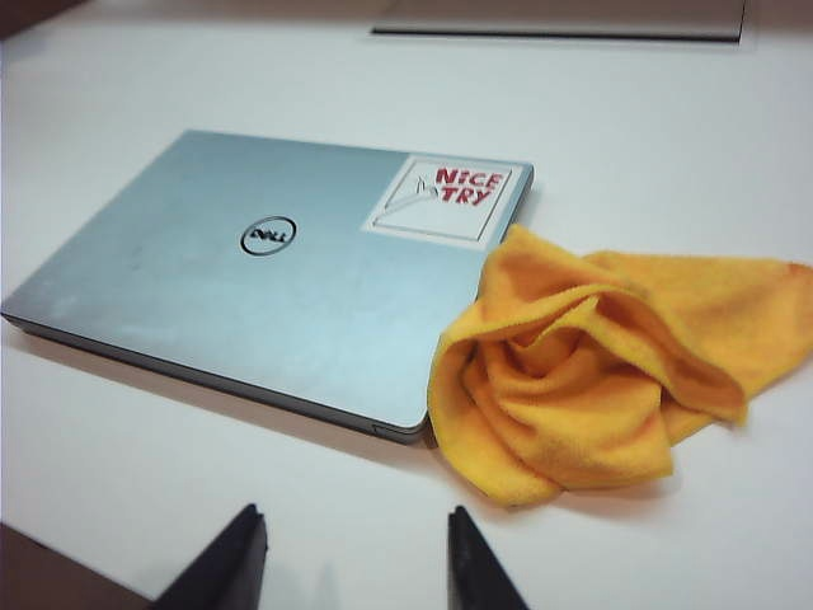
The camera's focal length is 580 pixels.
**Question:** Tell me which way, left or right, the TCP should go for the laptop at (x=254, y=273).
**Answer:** It's left for the laptop at (x=254, y=273).

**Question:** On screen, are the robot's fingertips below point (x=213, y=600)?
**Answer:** No.

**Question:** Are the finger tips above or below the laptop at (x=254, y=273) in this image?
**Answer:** The finger tips appear below the laptop at (x=254, y=273) in the image.

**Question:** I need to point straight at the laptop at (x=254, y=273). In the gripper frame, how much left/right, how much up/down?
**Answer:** Move the gripper 4.0in left and 4.0in down.

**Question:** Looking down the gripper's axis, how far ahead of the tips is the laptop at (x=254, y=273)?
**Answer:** Around 10.8in forward.

